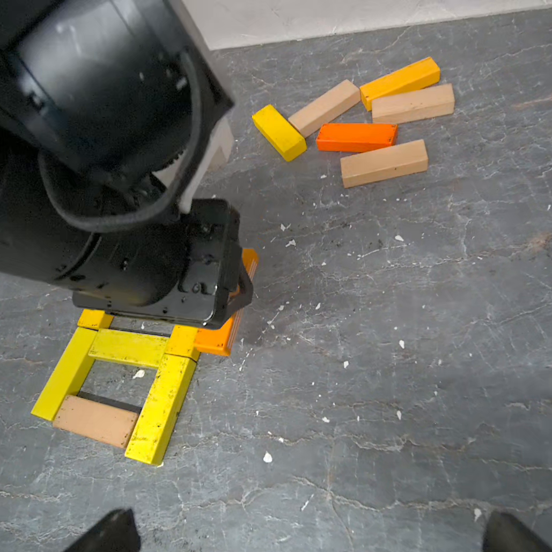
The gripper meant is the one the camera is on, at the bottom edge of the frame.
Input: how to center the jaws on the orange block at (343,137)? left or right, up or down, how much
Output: right by 2.8 centimeters, then up by 8.0 centimeters
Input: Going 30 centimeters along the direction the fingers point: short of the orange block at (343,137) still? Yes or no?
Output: yes
